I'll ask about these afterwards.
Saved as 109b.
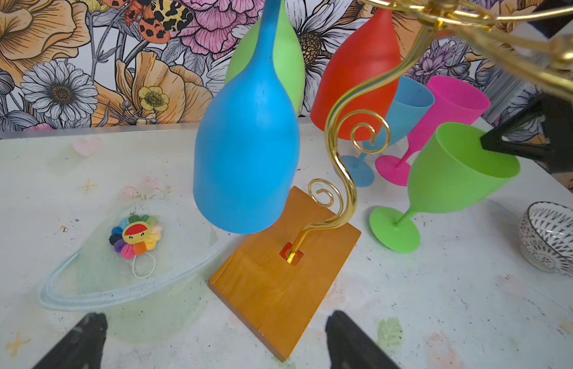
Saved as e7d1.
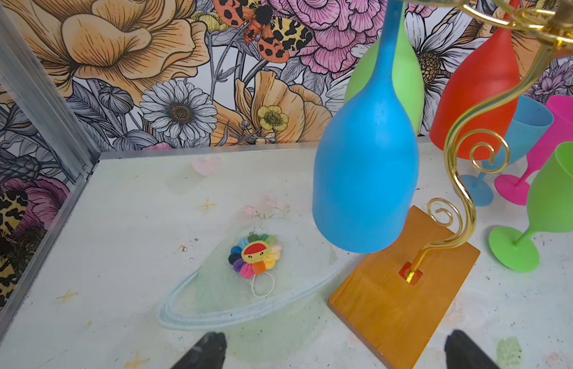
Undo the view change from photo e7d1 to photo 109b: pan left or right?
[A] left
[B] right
A
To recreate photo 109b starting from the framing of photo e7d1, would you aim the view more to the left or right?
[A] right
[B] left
A
